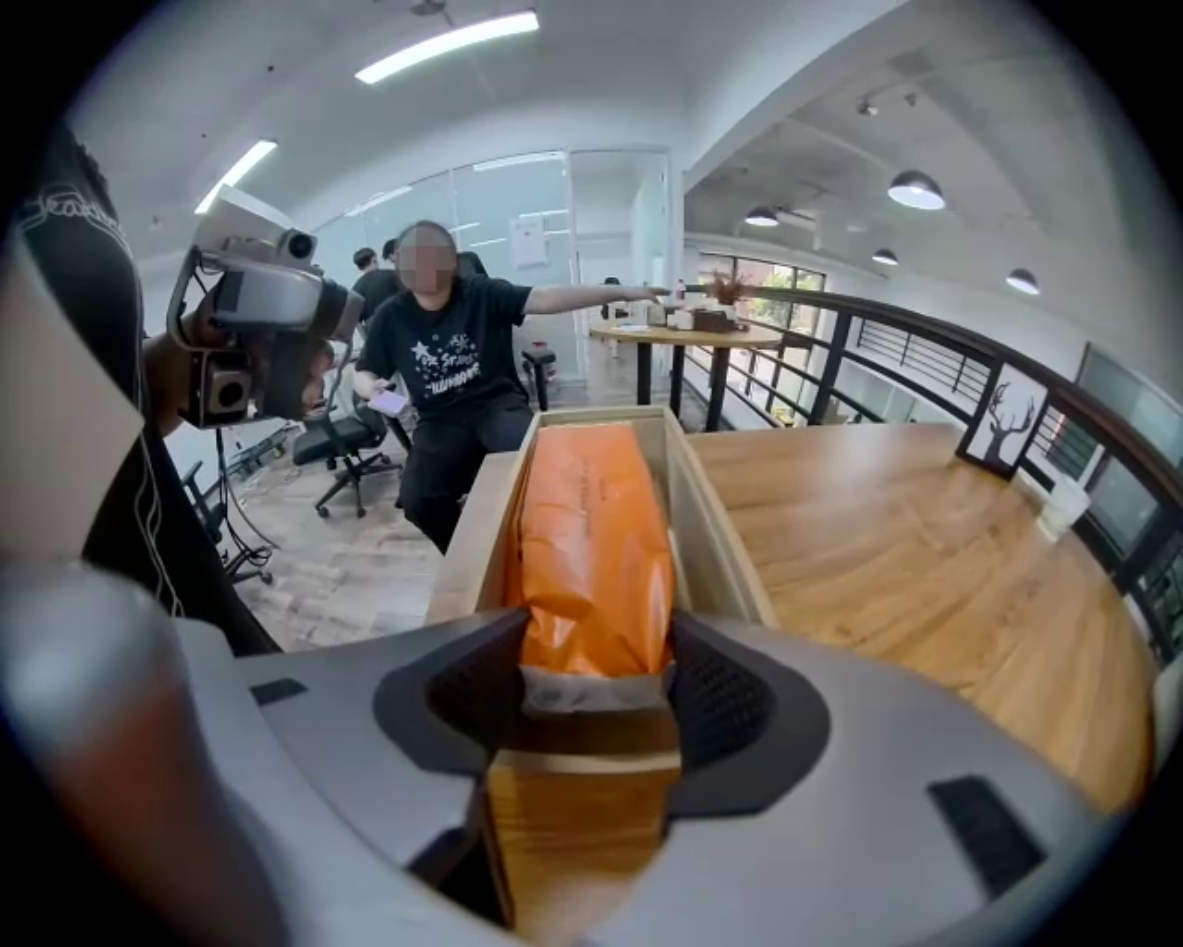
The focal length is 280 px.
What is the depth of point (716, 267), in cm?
390.0
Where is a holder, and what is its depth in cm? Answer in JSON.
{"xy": [712, 518], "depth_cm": 13.7}
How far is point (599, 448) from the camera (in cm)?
14.8
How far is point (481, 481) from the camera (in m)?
0.324
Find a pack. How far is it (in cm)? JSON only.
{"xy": [588, 537], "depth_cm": 10.9}
